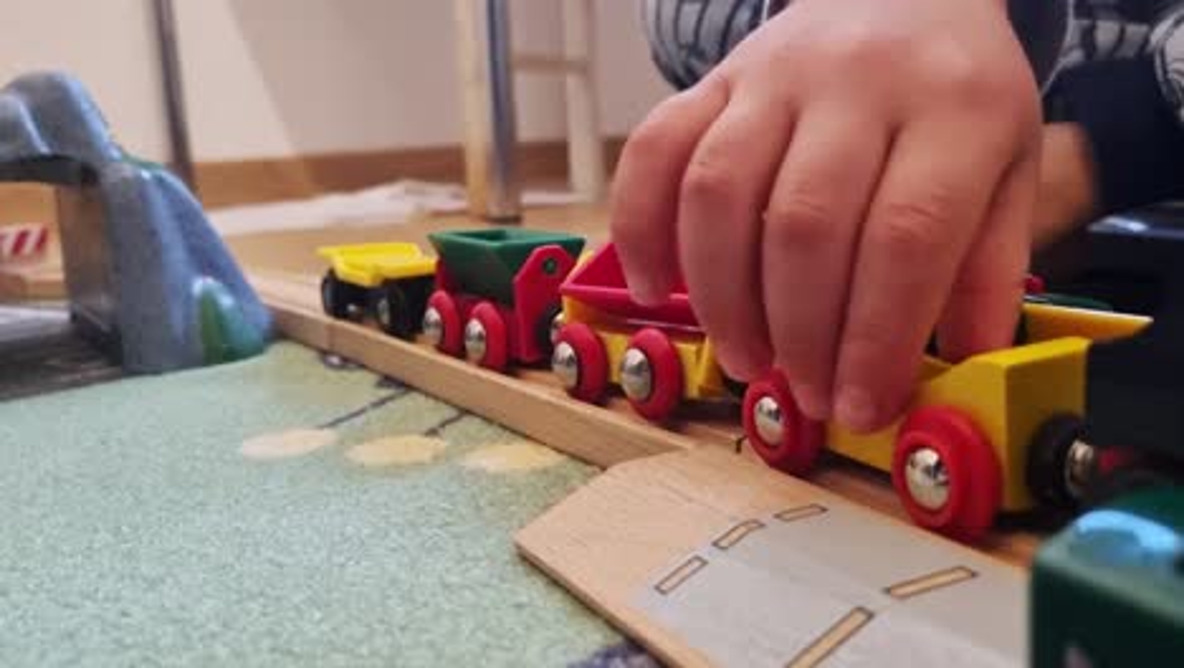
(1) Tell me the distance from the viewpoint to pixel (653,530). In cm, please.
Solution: 33.6 centimetres
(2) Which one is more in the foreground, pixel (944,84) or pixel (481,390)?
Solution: Pixel (944,84)
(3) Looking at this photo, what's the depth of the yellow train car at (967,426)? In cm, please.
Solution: 31.6 centimetres
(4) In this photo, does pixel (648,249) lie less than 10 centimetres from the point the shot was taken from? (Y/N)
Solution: N
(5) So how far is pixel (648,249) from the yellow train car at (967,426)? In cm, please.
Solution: 6.4 centimetres
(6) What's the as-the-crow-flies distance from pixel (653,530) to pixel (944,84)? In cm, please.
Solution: 10.0 centimetres
